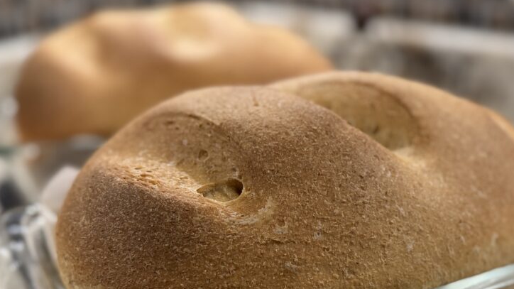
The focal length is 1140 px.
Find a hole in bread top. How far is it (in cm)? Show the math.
Location: (222, 190)
Edges: (196, 191), (243, 188)
Size in the image = √((243 − 196)² + (191 − 188)²) = 47 px
Physical size ≈ 1.8 cm
Distance from the camera = focal length × physical size / size in the image = 1140 × 1.8 / 47 = 43.7 cm
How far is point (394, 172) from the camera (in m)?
0.434
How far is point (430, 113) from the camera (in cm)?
46.8
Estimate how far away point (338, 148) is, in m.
0.432
